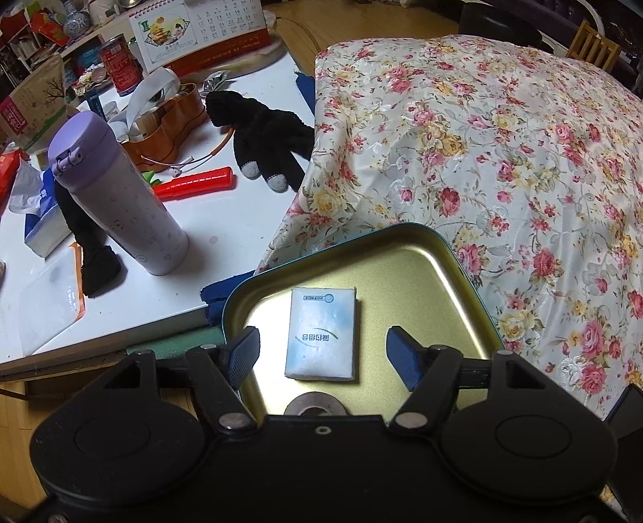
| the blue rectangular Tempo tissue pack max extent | 7 cm |
